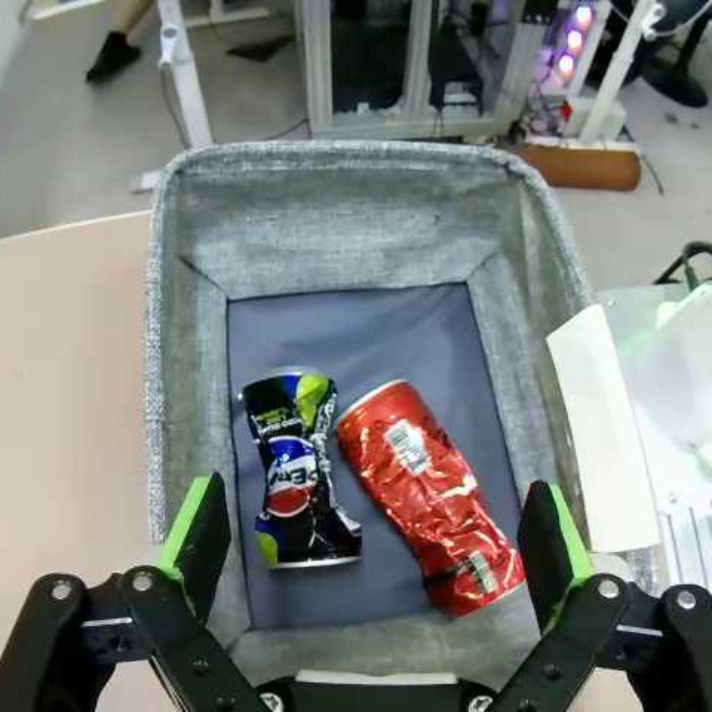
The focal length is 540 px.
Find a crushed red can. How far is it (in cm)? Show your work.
Pixel: (408, 466)
Edge pixels: (392, 520), (470, 473)
Size in pixels = √((470 − 392)² + (520 − 473)²) = 91 px
True size ≈ 4.7 cm
Distance from the camera = focal length × true size ÷ size in pixels = 540 × 4.7 ÷ 91 = 27.9 cm
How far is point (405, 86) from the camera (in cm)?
123.3
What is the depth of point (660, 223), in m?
1.382
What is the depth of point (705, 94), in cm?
167.0
